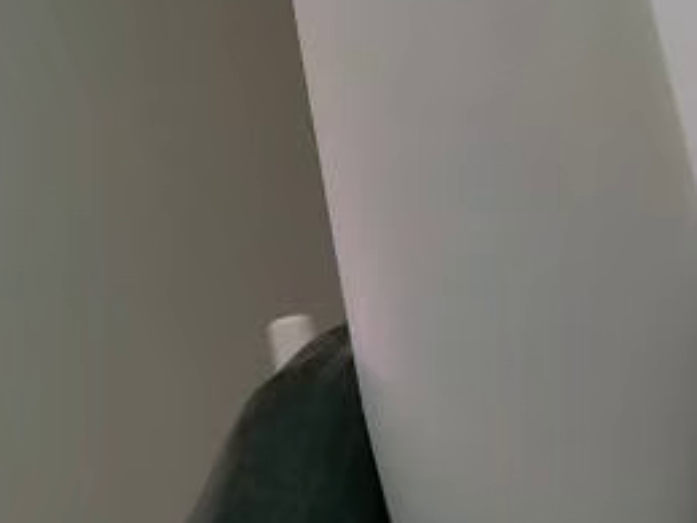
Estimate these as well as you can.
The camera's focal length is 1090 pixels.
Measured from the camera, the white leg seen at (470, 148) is 70 millimeters away.
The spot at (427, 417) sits 70 millimeters from the camera.
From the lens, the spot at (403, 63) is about 73 millimeters away.
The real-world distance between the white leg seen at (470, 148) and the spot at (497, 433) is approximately 18 millimeters.
